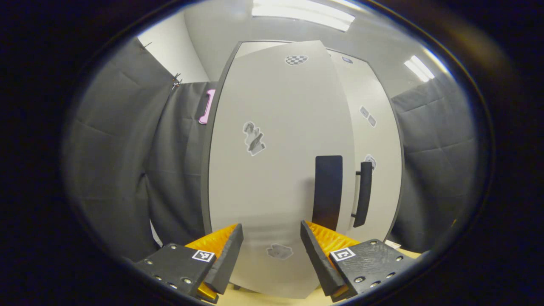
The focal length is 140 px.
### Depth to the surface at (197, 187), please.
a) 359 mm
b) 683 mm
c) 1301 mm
b

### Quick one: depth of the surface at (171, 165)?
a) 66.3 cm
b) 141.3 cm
a

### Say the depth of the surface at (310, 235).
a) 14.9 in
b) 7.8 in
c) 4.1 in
c

